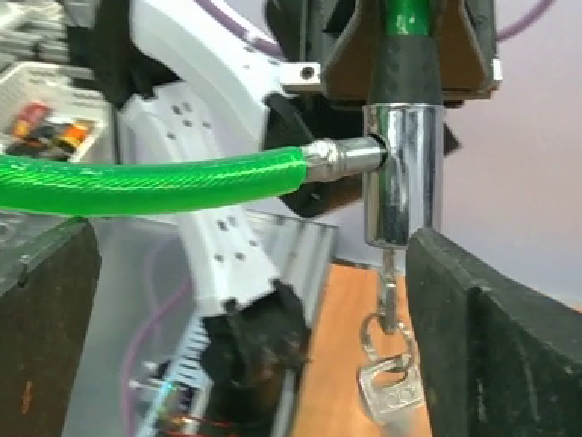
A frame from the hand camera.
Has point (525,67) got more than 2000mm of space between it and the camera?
Nope.
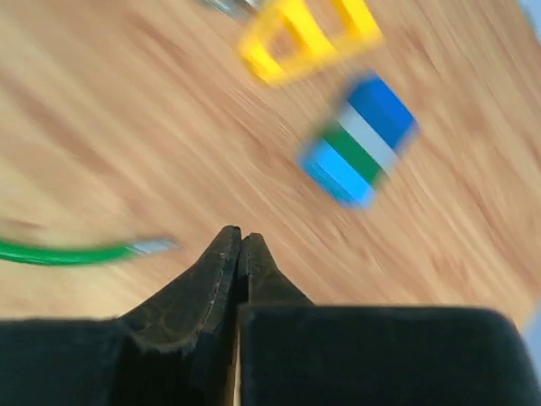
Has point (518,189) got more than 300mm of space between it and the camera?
Yep.
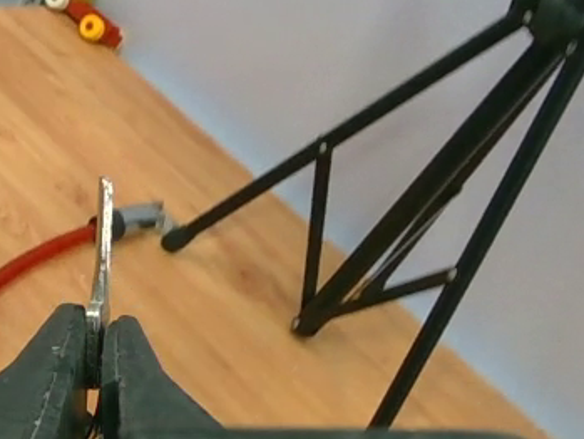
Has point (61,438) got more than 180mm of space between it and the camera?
Nope.
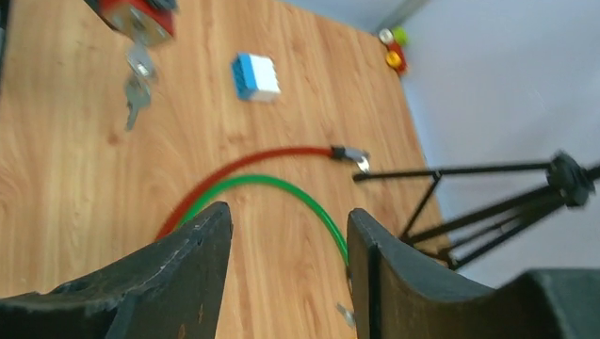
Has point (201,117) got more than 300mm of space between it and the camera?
Yep.
